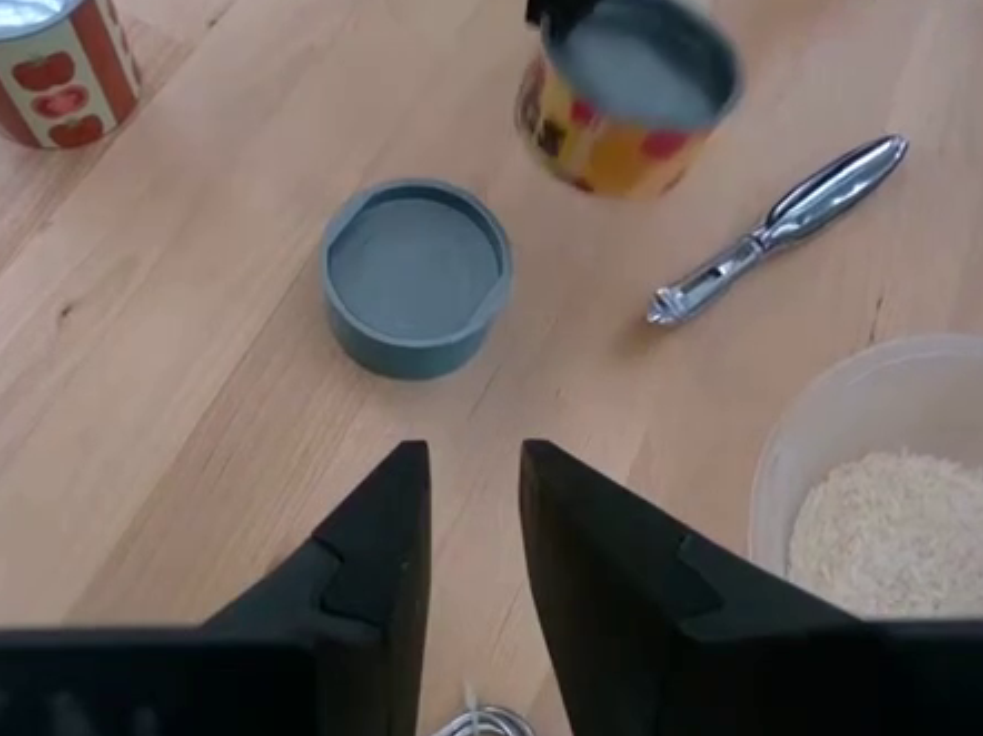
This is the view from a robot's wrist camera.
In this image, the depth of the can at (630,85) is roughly 0.218 m.
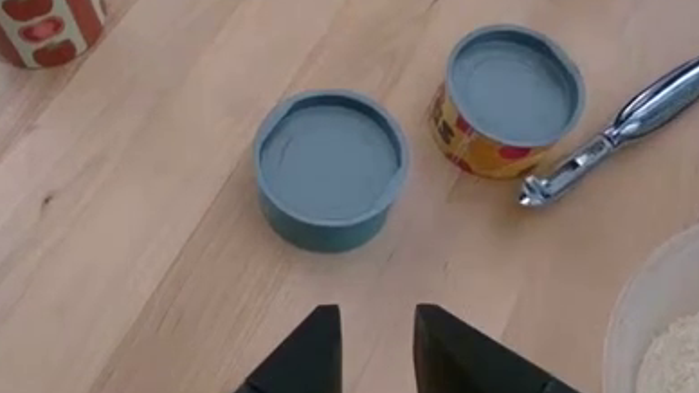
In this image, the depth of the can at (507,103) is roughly 0.261 m.
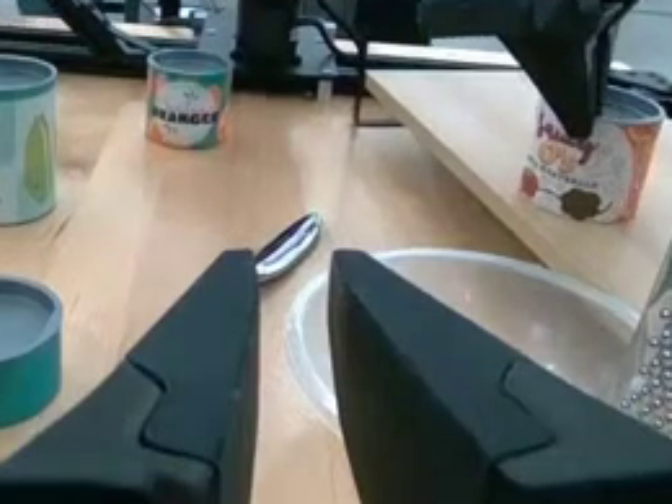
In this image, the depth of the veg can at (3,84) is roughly 0.504 m.
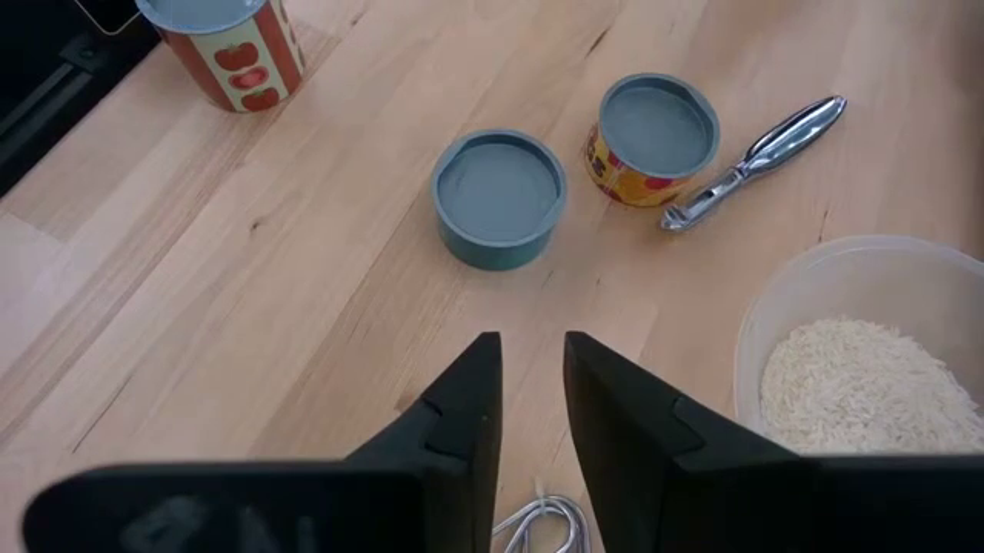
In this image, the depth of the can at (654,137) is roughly 0.258 m.
